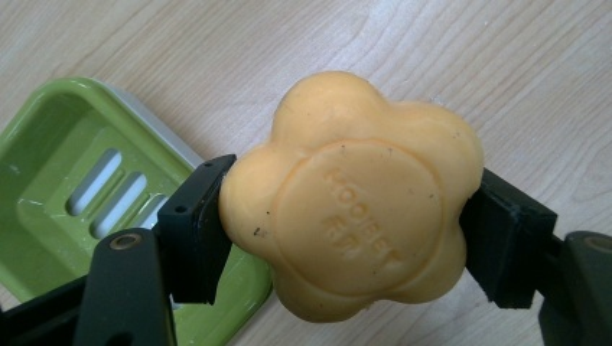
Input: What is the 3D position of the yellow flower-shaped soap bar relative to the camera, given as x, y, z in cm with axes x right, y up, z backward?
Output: 0.8, -0.4, -6.1
